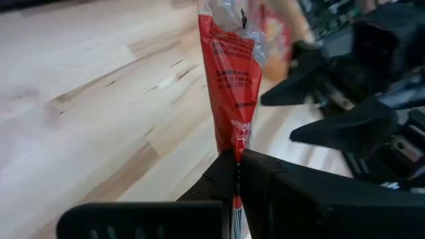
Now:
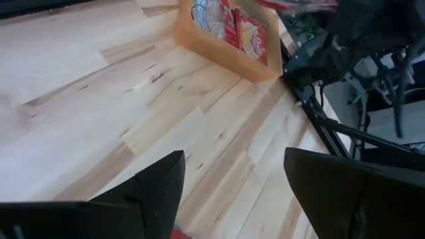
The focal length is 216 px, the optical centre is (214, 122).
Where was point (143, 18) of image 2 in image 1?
[170, 10]
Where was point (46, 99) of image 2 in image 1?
[74, 95]
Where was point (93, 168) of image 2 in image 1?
[119, 169]
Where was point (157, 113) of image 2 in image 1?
[181, 113]
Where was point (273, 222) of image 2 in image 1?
hidden
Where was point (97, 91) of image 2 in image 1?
[123, 87]
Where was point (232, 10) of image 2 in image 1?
[260, 6]
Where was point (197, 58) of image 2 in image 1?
hidden
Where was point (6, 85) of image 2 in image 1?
[35, 80]
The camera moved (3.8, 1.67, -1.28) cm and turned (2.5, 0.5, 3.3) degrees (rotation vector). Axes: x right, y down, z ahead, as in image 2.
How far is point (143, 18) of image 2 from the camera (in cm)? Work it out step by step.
In image 1: (170, 10)
Lens distortion: small
Corrected for the turn = (170, 10) rotated by (-2.5, -0.5, -3.3) degrees = (163, 24)
Parallax in x = 163 − 143 = 20 px
Pixels from centre = 163 − 214 = -51 px
Depth = (focal length × move right − pixels from centre × move ahead) / parallax = (216 × 3.8 − (-51) × (-1.28)) / 20 = (820.8 − 65.28) / 20 = 755.52 / 20 = 37.8 cm
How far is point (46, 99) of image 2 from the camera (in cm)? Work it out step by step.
In image 1: (74, 95)
Lens distortion: small
Corrected for the turn = (74, 95) rotated by (-2.5, -0.5, -3.3) degrees = (71, 113)
Parallax in x = 71 − 46 = 25 px
Pixels from centre = 71 − 214 = -143 px
Depth = (focal length × move right − pixels from centre × move ahead) / parallax = (216 × 3.8 − (-143) × (-1.28)) / 25 = (820.8 − 183.04) / 25 = 637.76 / 25 = 25.5 cm
